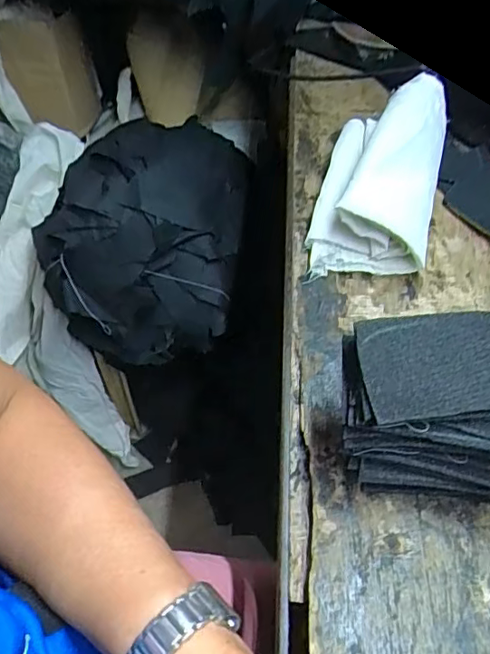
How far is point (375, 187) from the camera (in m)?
0.434
